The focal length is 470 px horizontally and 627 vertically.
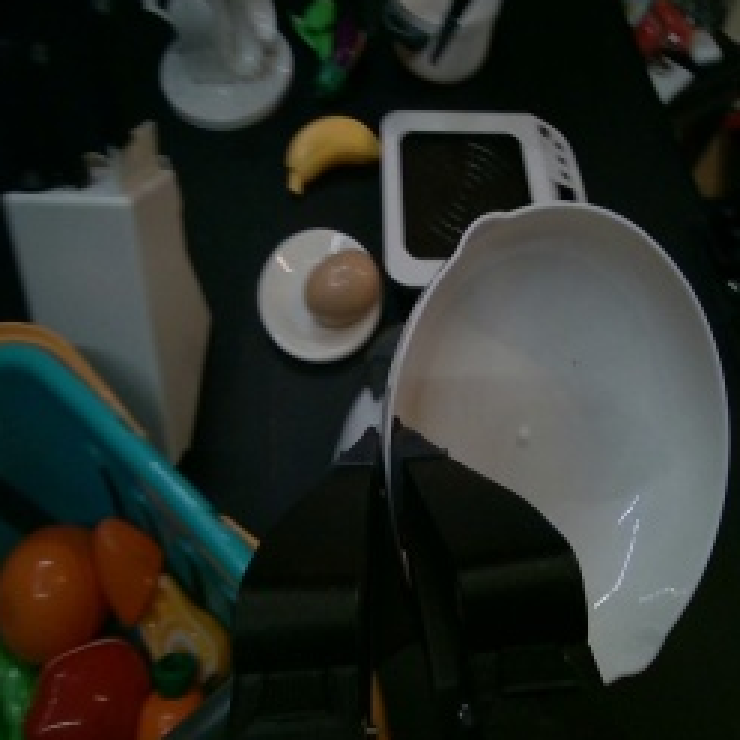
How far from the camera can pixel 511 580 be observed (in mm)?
71

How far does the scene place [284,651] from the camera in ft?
0.23

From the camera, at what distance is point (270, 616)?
0.07m

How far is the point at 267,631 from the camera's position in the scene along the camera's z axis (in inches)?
2.74

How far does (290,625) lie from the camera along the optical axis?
70mm
